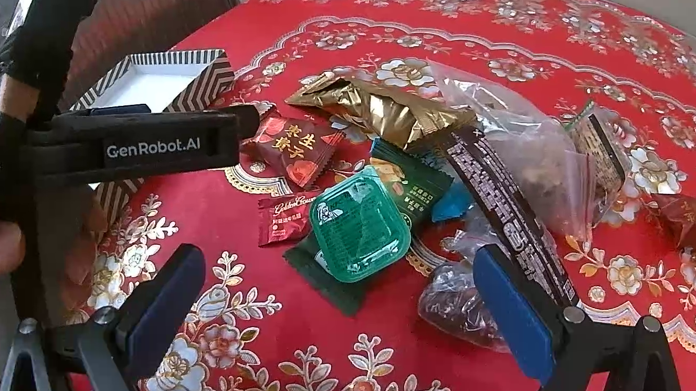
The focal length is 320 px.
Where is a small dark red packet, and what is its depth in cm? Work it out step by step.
Pixel: (296, 149)
Opposite edges: (274, 170), (306, 120)
Size in pixels = √((306 − 274)² + (170 − 120)²) = 59 px
Actual size ≈ 4.4 cm
Distance = focal length × actual size / size in pixels = 320 × 4.4 / 59 = 23.9 cm
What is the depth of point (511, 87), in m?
0.262
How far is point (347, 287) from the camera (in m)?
0.163
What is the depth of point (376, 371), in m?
0.133
